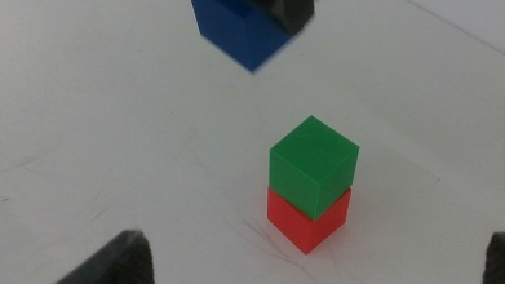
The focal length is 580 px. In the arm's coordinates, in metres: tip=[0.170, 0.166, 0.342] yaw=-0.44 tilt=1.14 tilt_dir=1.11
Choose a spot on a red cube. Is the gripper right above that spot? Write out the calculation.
Red cube: at (304, 230)
Going straight down, the gripper lands: below the picture
Error right in the picture ~ 0.020 m
Error up in the picture ~ 0.213 m
Picture right, in the arm's axes = (cos(yaw), sin(yaw)) = (cos(-0.44), sin(-0.44)) = (0.905, -0.426)
Picture up, in the arm's axes = (-sin(yaw), cos(yaw)) = (0.426, 0.905)
Move = error right * picture right + error up * picture up = 0.020 * (0.905, -0.426) + 0.213 * (0.426, 0.905) = (0.109, 0.184) m
Goal = tip + move = (0.170, 0.166) + (0.109, 0.184) = (0.279, 0.350) m
Distance to move = sqrt(0.109**2 + 0.184**2) = 0.214 m
Lined up (within 0.02 m)? 0.214 >= 0.02, so no
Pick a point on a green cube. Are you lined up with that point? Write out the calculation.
Green cube: at (314, 155)
Going straight down, the gripper lands: below the picture
Error right in the picture ~ 0.022 m
Error up in the picture ~ 0.228 m
Picture right, in the arm's axes = (cos(yaw), sin(yaw)) = (cos(-0.44), sin(-0.44)) = (0.905, -0.426)
Picture up, in the arm's axes = (-sin(yaw), cos(yaw)) = (0.426, 0.905)
Move = error right * picture right + error up * picture up = 0.022 * (0.905, -0.426) + 0.228 * (0.426, 0.905) = (0.117, 0.197) m
Goal = tip + move = (0.170, 0.166) + (0.117, 0.197) = (0.287, 0.363) m
Distance to move = sqrt(0.117**2 + 0.197**2) = 0.229 m
Lined up (within 0.02 m)? 0.229 >= 0.02, so no
